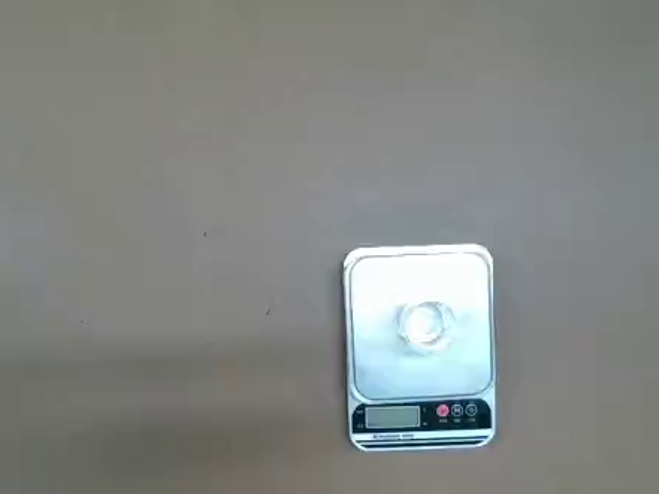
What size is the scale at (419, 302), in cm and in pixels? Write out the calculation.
True size ≈ 20.1 cm
Edges: (417, 247), (423, 448)
Size in pixels = √((423 − 417)² + (448 − 247)²) = 201 px
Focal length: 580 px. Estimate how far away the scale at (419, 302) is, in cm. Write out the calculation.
Depth = focal length × true size / size in pixels = 580 × 20.1 / 201 = 58.0 cm
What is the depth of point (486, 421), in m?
0.578
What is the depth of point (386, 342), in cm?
56.0
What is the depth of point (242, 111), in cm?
57.8
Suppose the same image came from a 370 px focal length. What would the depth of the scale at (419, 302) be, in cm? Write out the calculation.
Depth = focal length × true size / size in pixels = 370 × 20.1 / 201 = 37.0 cm
